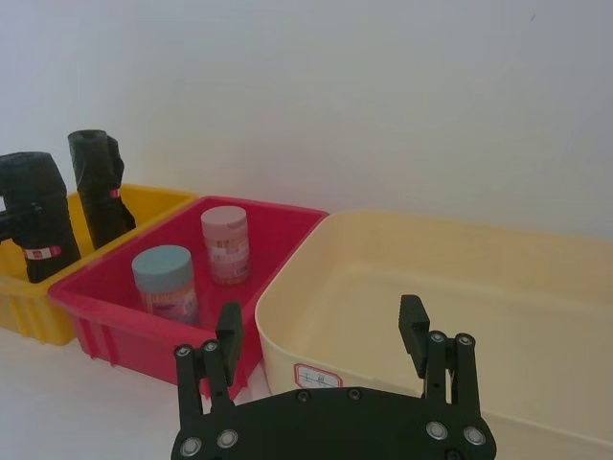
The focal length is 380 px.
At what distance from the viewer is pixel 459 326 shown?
370 mm

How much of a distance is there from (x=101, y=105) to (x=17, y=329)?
14.92 inches

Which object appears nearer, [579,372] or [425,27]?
[579,372]

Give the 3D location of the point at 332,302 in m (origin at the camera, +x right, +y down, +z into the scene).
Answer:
(0.031, 0.078, 0.408)

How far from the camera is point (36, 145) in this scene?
2.248ft

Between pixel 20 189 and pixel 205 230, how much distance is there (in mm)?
165

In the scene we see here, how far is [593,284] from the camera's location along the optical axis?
1.227ft

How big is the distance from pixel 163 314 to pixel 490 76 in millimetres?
393

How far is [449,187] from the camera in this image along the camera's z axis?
455 millimetres

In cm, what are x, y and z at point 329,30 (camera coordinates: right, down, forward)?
(2.9, -22.2, 41.5)

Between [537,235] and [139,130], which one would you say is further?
[139,130]

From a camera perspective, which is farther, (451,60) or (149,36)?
(149,36)

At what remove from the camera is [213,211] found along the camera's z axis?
0.425 metres

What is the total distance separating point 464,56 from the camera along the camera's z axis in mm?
385

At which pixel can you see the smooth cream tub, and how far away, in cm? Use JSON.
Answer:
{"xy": [536, 288], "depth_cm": 39.8}

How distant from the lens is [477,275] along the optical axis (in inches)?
16.43

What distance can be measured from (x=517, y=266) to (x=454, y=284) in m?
0.067

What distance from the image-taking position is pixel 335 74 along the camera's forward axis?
433 mm
